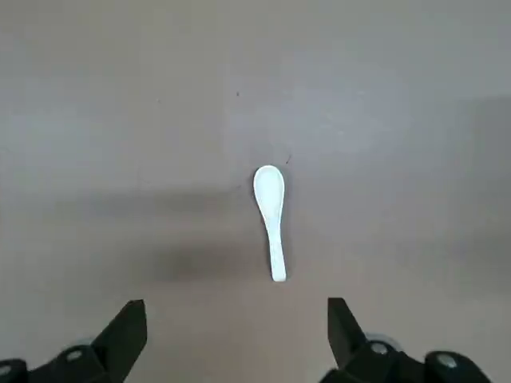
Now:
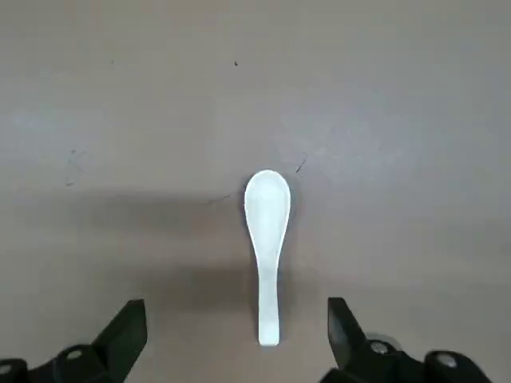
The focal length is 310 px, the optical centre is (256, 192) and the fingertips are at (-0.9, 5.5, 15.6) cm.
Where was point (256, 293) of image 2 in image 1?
[267, 246]
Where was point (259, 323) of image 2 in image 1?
[272, 265]
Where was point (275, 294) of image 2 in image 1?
[280, 245]
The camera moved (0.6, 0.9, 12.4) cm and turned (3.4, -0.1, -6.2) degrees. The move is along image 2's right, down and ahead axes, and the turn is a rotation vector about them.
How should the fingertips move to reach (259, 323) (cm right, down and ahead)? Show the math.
Same point in image 1: (272, 265)
Lens distortion: small
With the camera's turn undone = (272, 265) rotated by (-3.4, 0.1, 6.2) degrees = (264, 286)
Disparity in y = 286 − 323 = -37 px
Pixels from centre = 286 − 192 = 94 px
Depth = (focal length × move down − pixels from centre × move ahead) / disparity = (310 × 0.9 − 94 × 12.4) / (-37) = (279 − 1165.6) / (-37) = -886.6 / (-37) = 24.0 cm
Right of the camera = (x − centre x) × depth / focal length = (259 − 256) × 24.0 / 310 = 0.2 cm
Down from the camera = (y − centre y) × depth / focal length = (323 − 192) × 24.0 / 310 = 10.1 cm
From the fingertips = (right, down, depth) − fingertips = (0.2, 10.1, 24.0) − (-0.9, 5.5, 15.6) = (1.1, 4.6, 8.4) cm
Between the fingers? no
